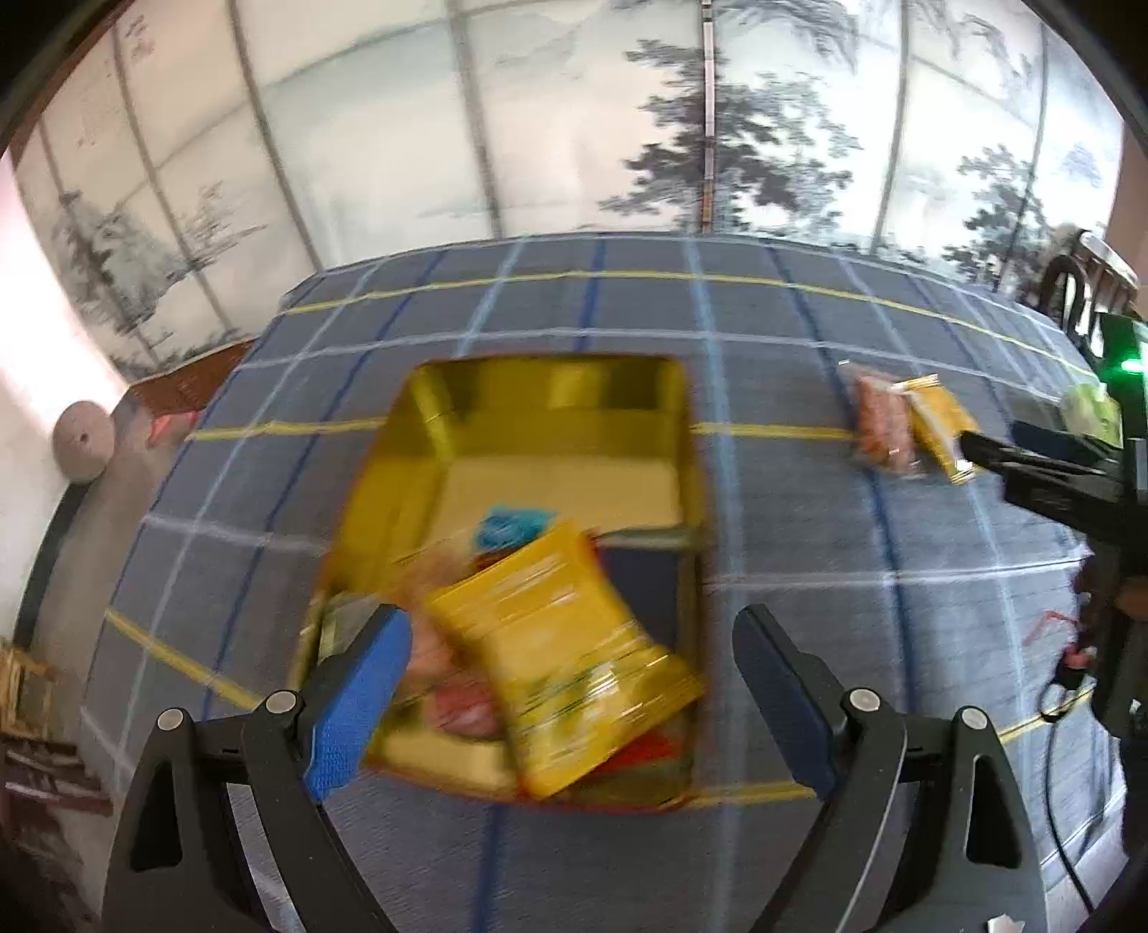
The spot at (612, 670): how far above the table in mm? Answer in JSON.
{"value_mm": 48}
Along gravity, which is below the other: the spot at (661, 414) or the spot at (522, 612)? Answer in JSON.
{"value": "spot at (661, 414)"}
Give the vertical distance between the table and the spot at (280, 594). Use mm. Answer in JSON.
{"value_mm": 0}
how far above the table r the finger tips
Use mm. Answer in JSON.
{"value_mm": 84}
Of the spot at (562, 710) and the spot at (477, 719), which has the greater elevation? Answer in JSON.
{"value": "spot at (562, 710)"}
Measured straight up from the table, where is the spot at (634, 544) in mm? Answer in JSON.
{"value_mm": 20}
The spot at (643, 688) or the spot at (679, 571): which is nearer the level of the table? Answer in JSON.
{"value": "spot at (679, 571)"}
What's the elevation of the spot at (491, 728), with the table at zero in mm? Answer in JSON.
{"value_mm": 23}
